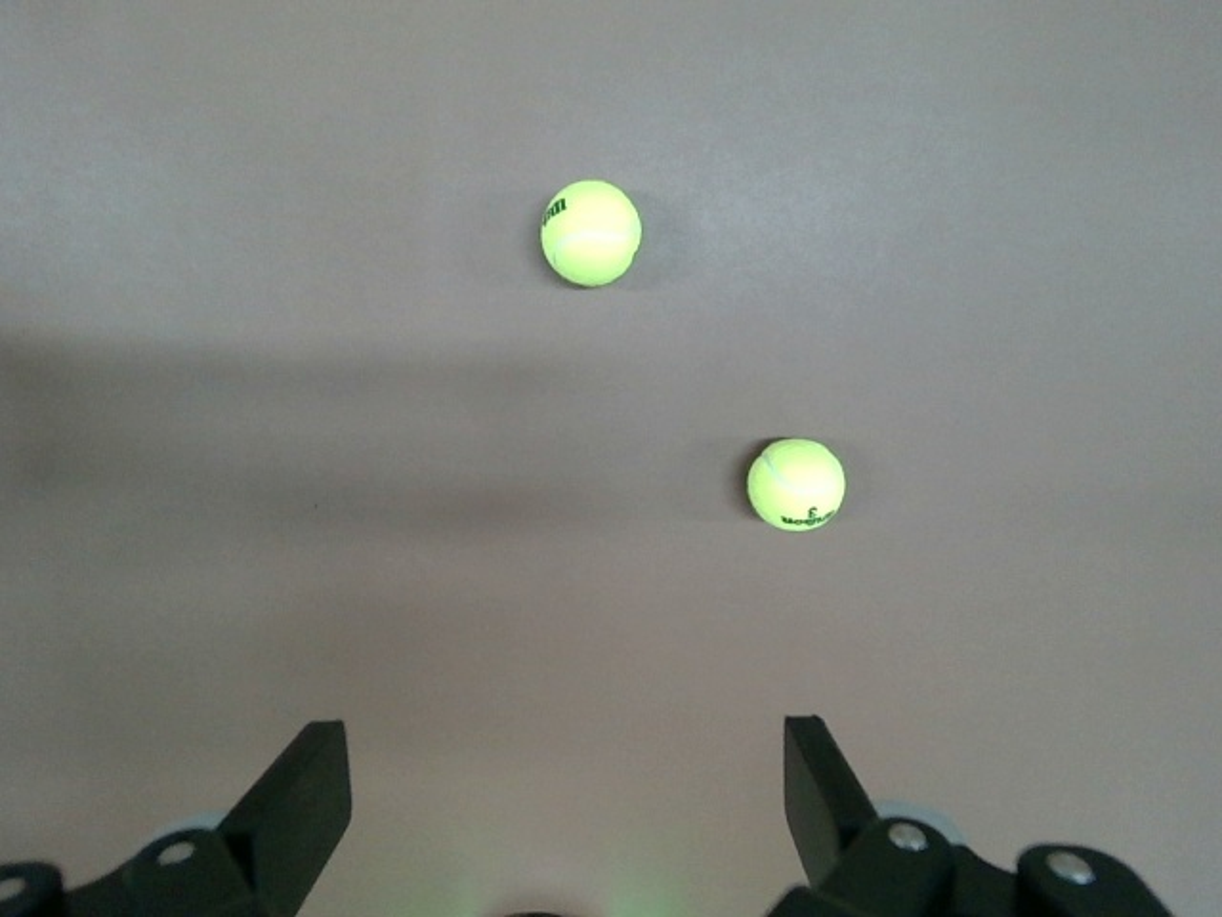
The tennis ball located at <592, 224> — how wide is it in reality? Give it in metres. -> 0.065 m
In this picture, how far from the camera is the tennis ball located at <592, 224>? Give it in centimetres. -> 47.1 cm or so.
